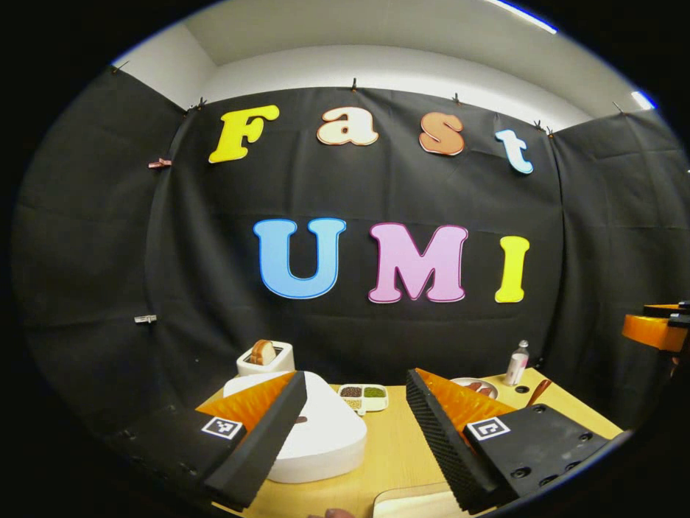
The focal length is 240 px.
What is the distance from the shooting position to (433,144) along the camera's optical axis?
783 millimetres

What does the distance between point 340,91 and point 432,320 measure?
116.1 cm

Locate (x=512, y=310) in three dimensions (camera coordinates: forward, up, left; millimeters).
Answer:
(758, -233, -675)

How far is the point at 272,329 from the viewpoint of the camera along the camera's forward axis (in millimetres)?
768

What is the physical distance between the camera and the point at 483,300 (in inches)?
29.90

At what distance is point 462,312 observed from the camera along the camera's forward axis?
2.487 feet

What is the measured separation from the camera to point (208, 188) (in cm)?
78.0

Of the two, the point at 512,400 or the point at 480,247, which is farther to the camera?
the point at 480,247

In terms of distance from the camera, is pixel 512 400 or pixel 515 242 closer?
pixel 512 400

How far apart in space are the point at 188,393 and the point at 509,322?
1.432 meters

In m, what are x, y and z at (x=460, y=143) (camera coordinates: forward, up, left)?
(0.778, 0.547, -0.468)

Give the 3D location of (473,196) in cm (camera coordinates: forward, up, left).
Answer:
(77.5, 27.6, -48.5)

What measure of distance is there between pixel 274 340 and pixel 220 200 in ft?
2.038

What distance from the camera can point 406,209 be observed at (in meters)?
0.779

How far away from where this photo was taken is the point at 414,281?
767 millimetres

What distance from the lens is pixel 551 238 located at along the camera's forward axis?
77.0 centimetres

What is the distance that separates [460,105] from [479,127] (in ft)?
0.526

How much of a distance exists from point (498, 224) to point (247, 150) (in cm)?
103.7

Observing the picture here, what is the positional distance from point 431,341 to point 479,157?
86.0 centimetres

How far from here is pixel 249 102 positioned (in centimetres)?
79.6

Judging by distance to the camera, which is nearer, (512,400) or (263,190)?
(512,400)
